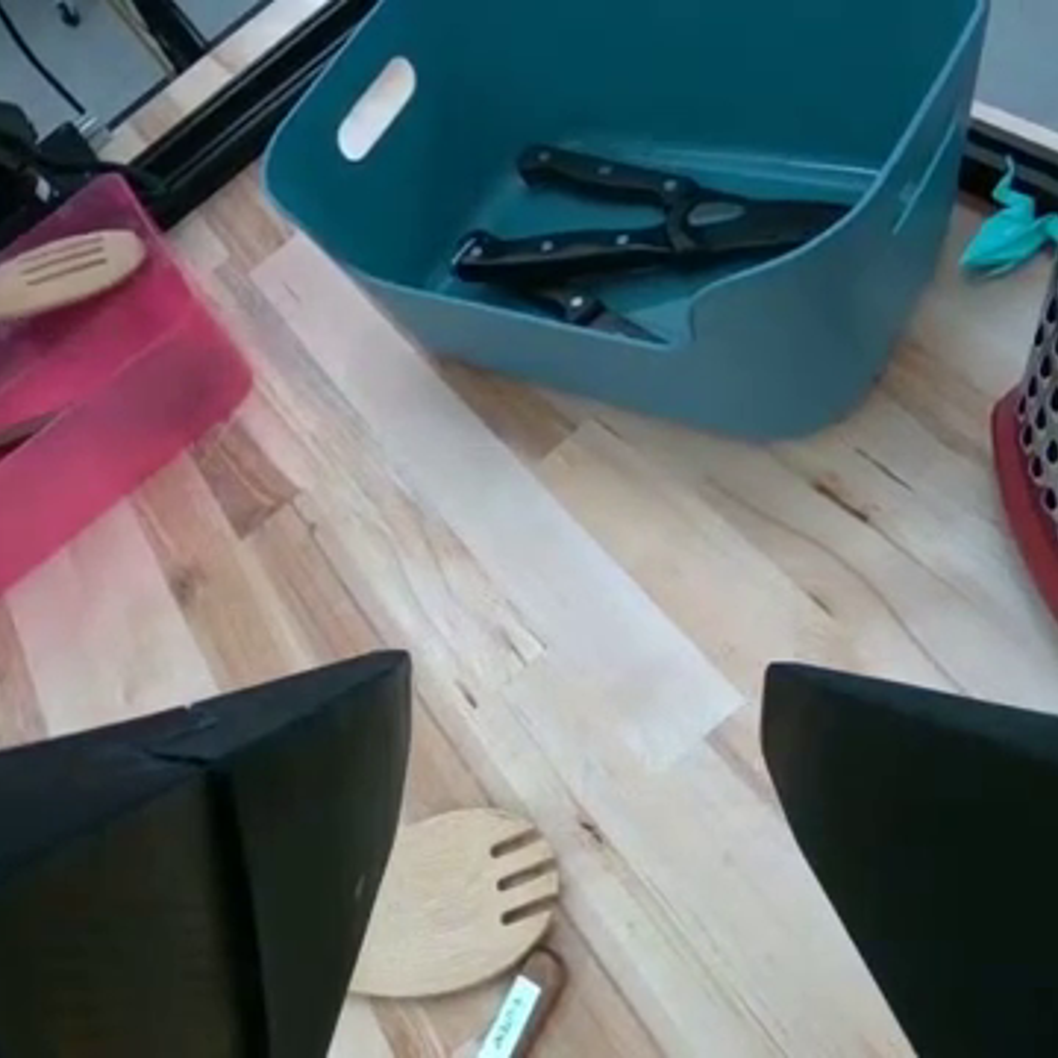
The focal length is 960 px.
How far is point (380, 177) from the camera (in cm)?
47.5
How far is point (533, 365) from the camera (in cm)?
42.4
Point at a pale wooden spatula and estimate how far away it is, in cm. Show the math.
Position in the image: (468, 886)
Opposite edges: (439, 992), (492, 812)
Size in the image = sqrt((492 - 439)^2 + (992 - 812)^2) = 188 px
Real size ≈ 6.4 cm
Distance from the camera = focal length * real size / size in the image = 960 * 6.4 / 188 = 32.7 cm
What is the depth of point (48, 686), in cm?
48.4
